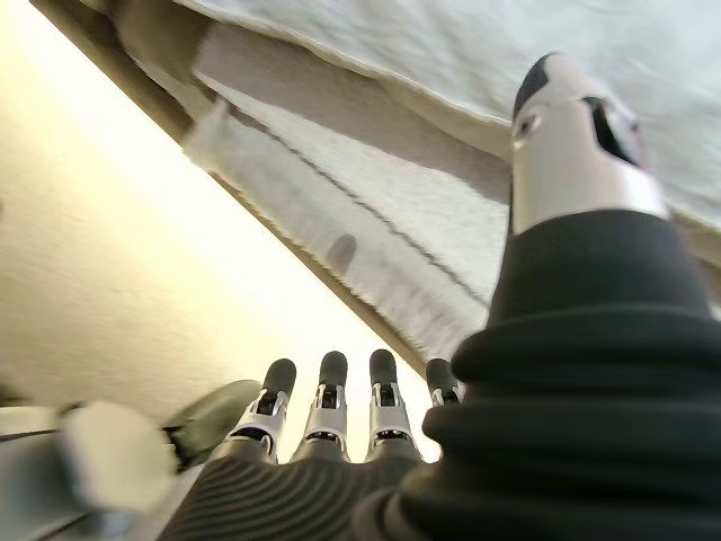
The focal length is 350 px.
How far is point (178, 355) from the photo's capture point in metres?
0.427

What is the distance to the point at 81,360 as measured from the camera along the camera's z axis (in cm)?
41.0

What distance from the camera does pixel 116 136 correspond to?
0.464 m

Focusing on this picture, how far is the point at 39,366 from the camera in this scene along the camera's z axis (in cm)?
40.4

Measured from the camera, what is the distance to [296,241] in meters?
0.273

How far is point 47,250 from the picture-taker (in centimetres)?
42.5

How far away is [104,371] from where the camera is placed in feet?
1.349

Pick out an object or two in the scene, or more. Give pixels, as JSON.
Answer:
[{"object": "duvet hem", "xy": [339, 215]}]
